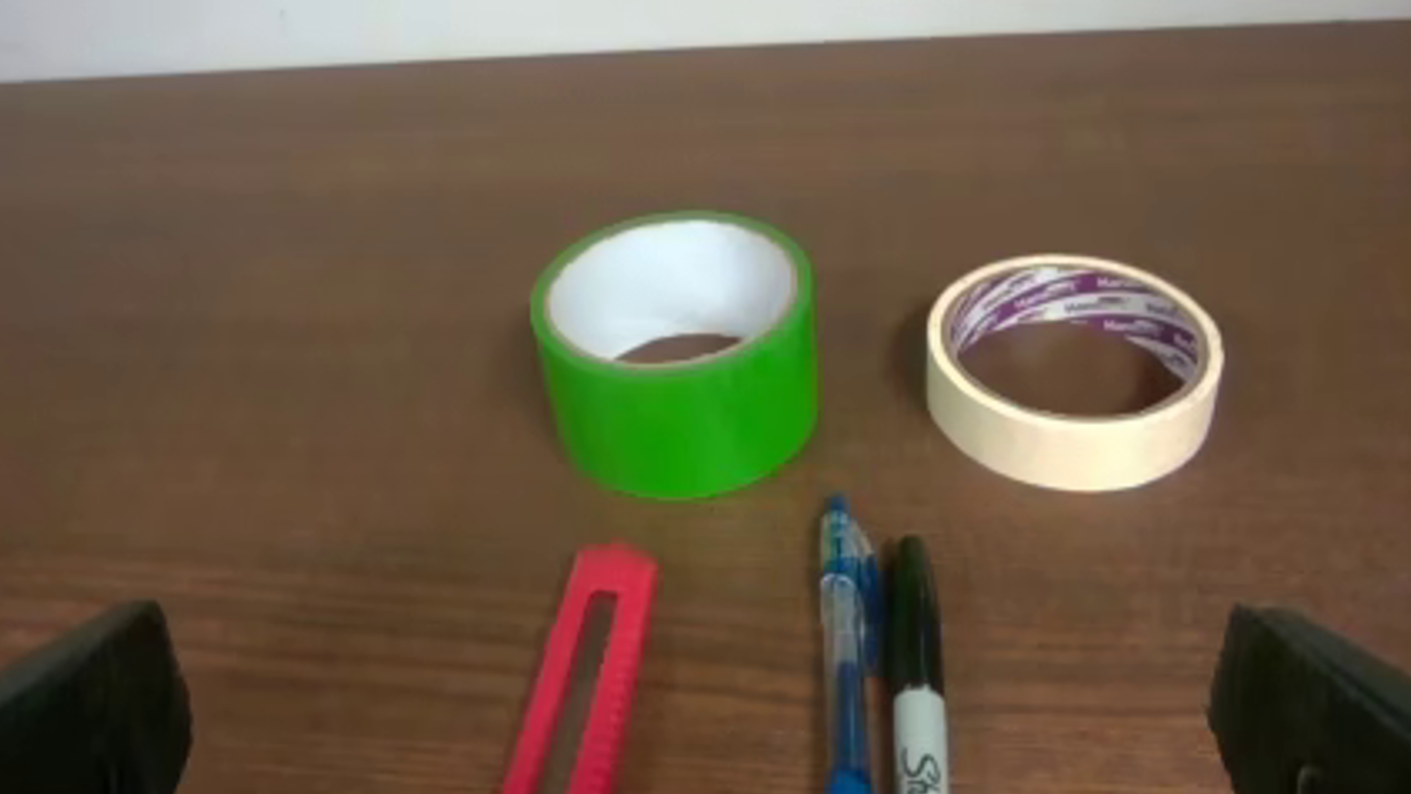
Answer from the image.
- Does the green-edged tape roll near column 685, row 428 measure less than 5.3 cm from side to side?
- no
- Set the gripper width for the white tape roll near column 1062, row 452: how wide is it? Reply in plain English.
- Looks like 8.7 cm.
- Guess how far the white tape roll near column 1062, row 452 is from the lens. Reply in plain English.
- Maybe 31.9 cm.
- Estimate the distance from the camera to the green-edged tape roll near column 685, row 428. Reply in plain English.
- Roughly 32.2 cm.
